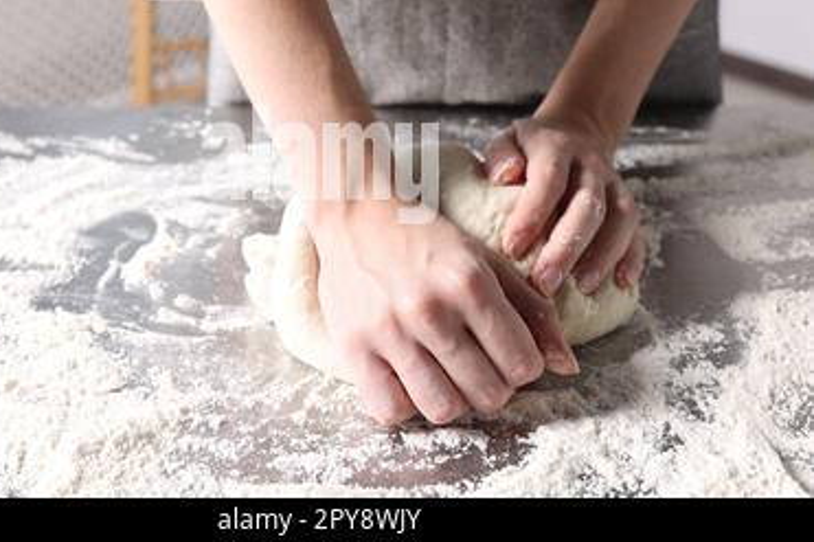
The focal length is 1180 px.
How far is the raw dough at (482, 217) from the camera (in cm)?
72.2
